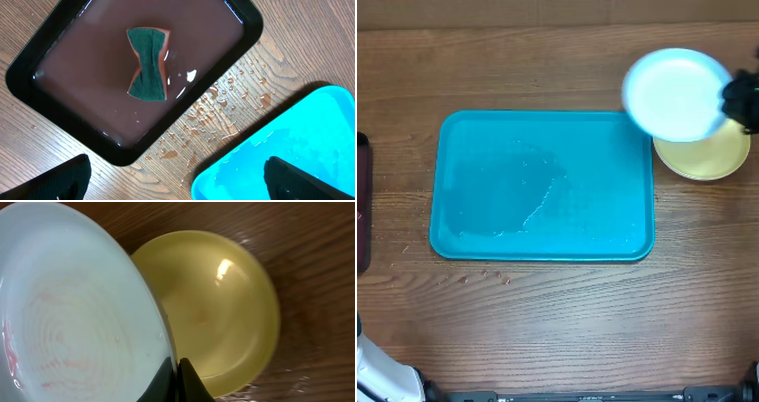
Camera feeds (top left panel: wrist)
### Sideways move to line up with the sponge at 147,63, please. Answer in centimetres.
Estimate: 3.7 cm to the left.

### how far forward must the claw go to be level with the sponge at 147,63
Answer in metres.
Looks like 0.149 m.

